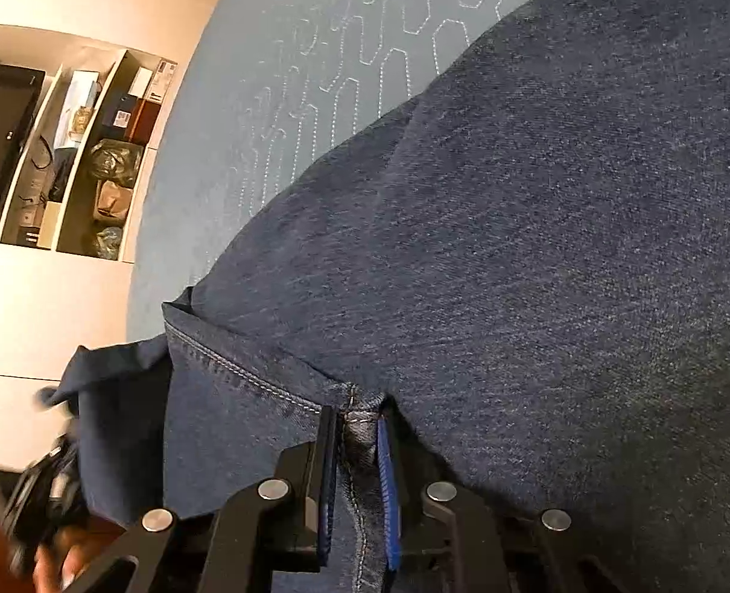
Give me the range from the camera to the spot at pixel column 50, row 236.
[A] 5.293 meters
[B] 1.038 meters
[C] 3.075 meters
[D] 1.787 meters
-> B
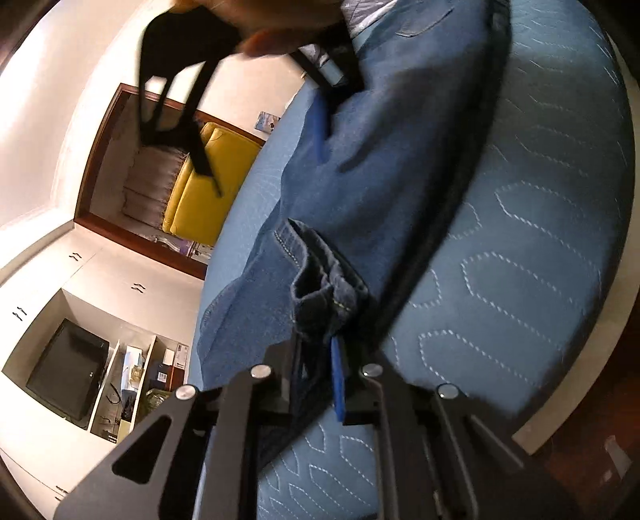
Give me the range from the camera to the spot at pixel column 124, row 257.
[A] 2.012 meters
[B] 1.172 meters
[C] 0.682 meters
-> A
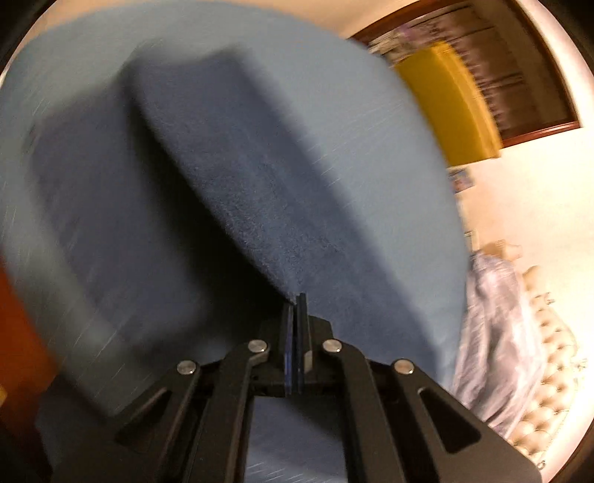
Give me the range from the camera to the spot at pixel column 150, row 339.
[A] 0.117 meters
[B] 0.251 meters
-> A
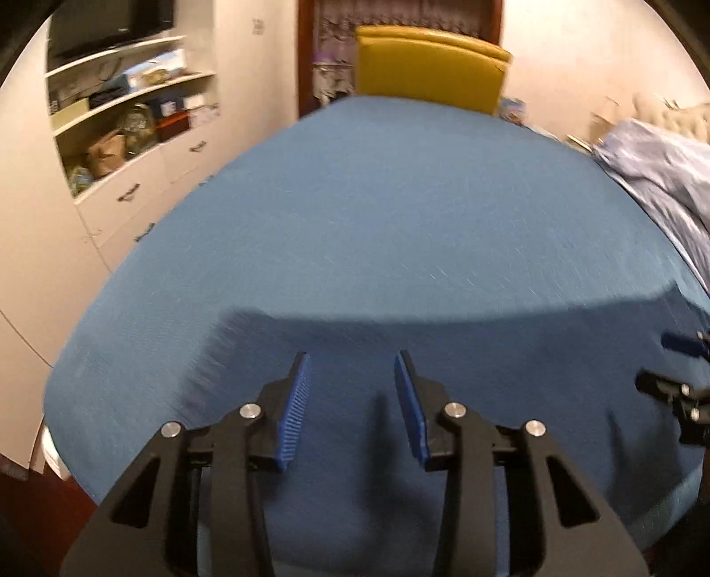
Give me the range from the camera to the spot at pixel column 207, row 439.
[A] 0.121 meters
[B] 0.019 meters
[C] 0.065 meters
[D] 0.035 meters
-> C
